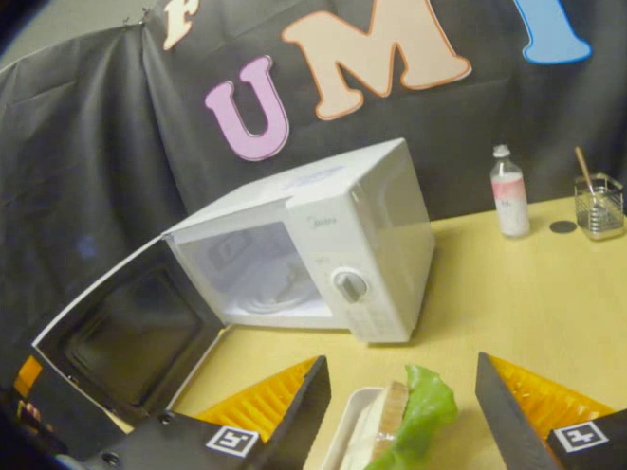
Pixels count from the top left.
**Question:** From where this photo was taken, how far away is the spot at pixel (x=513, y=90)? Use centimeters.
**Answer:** 43.4

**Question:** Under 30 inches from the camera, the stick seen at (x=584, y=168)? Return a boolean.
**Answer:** True

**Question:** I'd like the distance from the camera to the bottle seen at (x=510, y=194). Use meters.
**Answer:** 0.430

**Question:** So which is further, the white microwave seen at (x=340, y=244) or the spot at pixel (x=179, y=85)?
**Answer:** spot at pixel (x=179, y=85)

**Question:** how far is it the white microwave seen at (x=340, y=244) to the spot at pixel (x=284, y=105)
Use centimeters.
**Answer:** 55.7

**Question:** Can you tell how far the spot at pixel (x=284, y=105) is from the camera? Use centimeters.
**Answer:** 71.1

